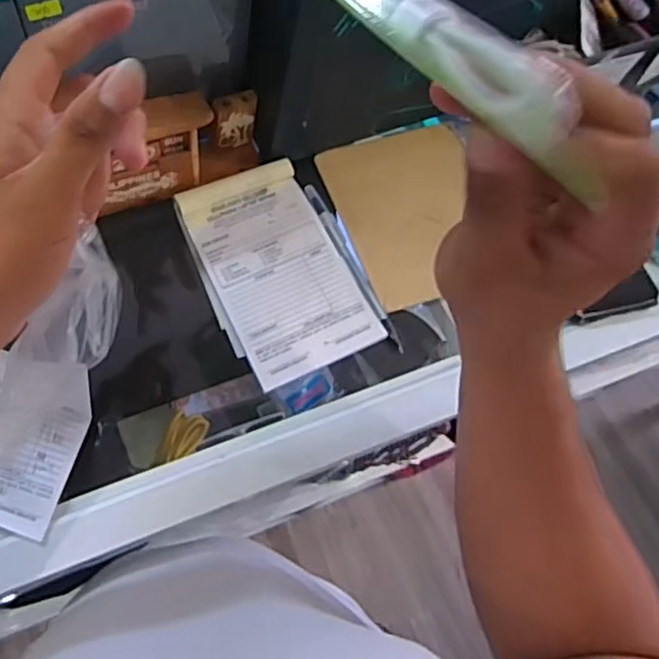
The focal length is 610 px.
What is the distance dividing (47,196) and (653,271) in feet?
1.693

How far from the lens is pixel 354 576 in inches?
56.66

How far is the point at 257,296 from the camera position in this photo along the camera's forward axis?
1.599ft

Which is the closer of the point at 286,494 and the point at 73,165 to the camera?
the point at 73,165

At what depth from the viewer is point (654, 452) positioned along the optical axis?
1.715 m

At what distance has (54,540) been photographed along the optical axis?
1.331ft

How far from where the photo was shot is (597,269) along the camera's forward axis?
25.8 cm

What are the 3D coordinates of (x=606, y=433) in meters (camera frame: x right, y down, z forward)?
(0.615, 0.207, 1.689)

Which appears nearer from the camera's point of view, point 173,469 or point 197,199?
point 173,469

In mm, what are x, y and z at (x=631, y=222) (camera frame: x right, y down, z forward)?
(104, -42, 240)

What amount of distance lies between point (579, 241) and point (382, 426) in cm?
24.6

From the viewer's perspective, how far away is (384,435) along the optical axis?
46.9cm

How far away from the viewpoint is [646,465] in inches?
66.27

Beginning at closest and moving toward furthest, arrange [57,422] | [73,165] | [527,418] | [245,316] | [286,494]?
[73,165] → [527,418] → [57,422] → [245,316] → [286,494]

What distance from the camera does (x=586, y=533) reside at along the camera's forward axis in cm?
37.5

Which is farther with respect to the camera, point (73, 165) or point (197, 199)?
point (197, 199)

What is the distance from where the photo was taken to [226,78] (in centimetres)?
46.7

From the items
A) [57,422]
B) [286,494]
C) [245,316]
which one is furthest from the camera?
[286,494]

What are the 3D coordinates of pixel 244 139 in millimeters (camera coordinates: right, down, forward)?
(-76, -167, 512)

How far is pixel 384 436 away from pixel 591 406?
53.54 inches

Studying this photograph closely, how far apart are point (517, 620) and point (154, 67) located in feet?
1.448

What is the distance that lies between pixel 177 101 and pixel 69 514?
311 millimetres

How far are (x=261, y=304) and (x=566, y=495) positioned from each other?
0.229m
